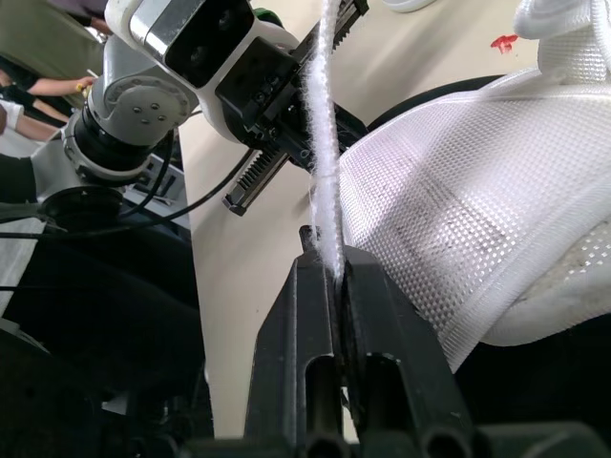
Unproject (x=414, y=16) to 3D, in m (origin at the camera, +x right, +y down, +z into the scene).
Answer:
(0.072, -0.142, 0.246)

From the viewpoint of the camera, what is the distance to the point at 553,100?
98 mm

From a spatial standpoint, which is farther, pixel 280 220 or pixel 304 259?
pixel 280 220

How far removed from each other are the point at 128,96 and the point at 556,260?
23.6 cm

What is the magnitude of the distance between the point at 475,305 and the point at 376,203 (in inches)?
1.94

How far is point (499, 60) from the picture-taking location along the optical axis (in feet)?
0.59

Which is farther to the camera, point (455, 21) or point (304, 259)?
point (455, 21)

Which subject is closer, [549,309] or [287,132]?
[549,309]

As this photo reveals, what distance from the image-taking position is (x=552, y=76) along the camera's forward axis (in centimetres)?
10.5

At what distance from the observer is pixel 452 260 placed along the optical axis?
0.09 meters

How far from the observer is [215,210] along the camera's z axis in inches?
12.76

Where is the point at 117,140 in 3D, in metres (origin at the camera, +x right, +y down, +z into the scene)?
(-0.134, -0.063, 0.262)

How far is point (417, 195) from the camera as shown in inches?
4.31

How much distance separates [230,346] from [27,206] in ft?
0.67

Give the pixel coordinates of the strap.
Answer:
(323, 142)

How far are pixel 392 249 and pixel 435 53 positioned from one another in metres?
0.17

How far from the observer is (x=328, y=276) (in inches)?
3.14

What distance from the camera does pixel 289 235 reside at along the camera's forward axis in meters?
0.23
